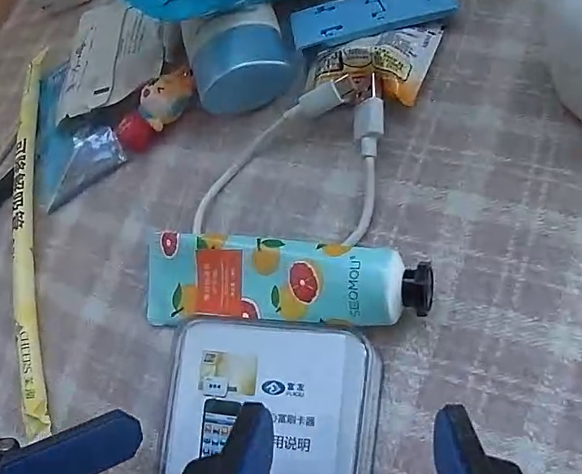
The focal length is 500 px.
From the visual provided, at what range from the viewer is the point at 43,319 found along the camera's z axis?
22.1 centimetres

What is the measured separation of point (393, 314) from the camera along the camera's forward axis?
150mm

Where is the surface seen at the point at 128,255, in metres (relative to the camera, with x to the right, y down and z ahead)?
(-0.073, 0.007, 0.215)

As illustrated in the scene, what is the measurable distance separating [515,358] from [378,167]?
0.087 metres

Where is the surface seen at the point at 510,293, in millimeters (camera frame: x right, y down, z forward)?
(72, 18, 153)

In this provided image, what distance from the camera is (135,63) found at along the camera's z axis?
24.6cm

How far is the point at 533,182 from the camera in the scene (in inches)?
6.45

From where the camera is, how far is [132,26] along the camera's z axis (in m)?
0.256

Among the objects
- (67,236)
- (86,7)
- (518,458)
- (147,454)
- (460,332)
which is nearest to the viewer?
(518,458)

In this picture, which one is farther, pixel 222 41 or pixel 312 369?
pixel 222 41

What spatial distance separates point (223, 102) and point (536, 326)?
154 mm

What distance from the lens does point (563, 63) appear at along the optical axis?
150 mm

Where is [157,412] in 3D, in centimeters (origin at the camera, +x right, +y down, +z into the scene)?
(-5.3, 6.6, 18.1)

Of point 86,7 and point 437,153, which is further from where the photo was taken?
point 86,7

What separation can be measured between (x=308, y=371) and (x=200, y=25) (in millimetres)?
164

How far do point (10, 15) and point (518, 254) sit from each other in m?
0.473

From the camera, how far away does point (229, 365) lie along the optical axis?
0.154 meters

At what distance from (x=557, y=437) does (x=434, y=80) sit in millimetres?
145

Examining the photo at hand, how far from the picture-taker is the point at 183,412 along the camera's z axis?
0.154 metres

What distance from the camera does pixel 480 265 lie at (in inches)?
6.29

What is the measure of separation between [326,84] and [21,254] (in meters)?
0.171

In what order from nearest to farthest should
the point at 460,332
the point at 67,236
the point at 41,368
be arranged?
the point at 460,332 < the point at 41,368 < the point at 67,236

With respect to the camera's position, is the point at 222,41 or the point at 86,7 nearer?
the point at 222,41
